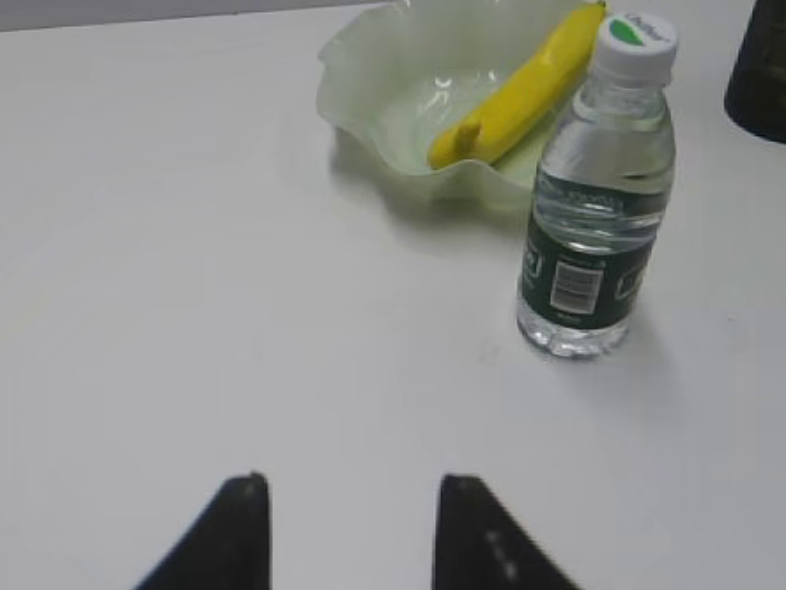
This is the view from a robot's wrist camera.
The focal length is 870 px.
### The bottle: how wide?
approximately 56 millimeters

